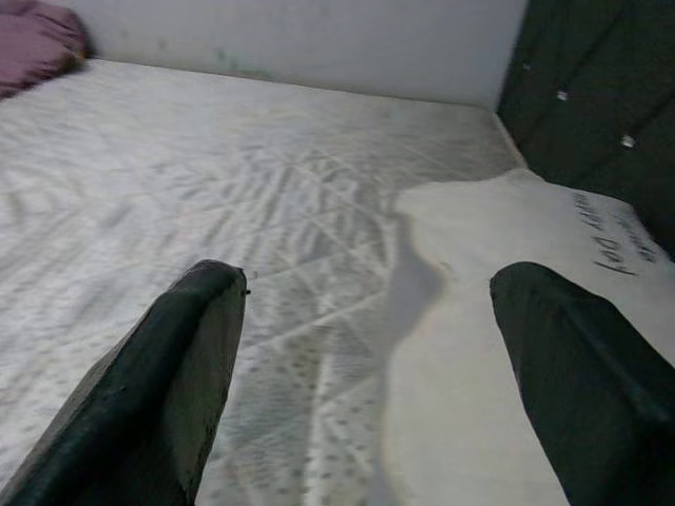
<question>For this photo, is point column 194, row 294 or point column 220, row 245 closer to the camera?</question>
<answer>point column 194, row 294</answer>
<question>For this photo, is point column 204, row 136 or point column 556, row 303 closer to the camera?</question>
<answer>point column 556, row 303</answer>
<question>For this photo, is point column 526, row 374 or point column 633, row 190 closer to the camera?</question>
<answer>point column 526, row 374</answer>
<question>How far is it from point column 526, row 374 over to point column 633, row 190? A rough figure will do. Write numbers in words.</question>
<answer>fifty-nine centimetres</answer>
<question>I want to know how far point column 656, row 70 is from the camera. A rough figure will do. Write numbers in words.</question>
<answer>fifty-six centimetres</answer>
